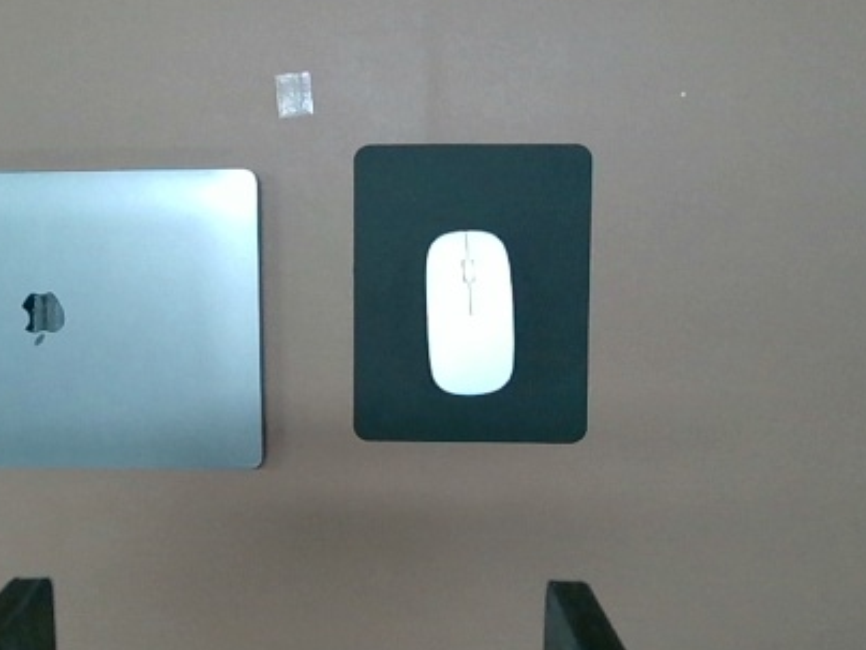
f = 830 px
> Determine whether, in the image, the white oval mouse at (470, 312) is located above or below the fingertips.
above
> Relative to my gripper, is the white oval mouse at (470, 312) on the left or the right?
right
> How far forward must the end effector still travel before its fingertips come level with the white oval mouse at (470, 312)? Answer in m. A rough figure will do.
approximately 0.41 m
